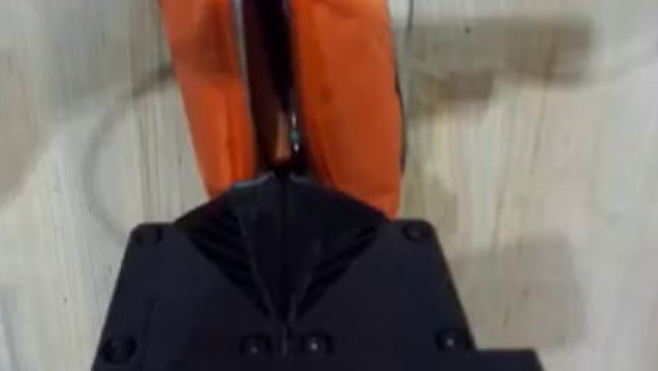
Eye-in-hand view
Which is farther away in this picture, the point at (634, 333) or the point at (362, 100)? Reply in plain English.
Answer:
Given the point at (634, 333) and the point at (362, 100), the farther one from the lens is the point at (634, 333).
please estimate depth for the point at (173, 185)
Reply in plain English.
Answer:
The camera sees the point at (173, 185) at a depth of 28 centimeters.
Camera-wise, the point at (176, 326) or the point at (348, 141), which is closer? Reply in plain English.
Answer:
Comparing the point at (176, 326) with the point at (348, 141), the nearer to the camera is the point at (176, 326).
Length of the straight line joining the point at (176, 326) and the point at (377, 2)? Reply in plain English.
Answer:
The vector from the point at (176, 326) to the point at (377, 2) has a length of 13 centimeters.
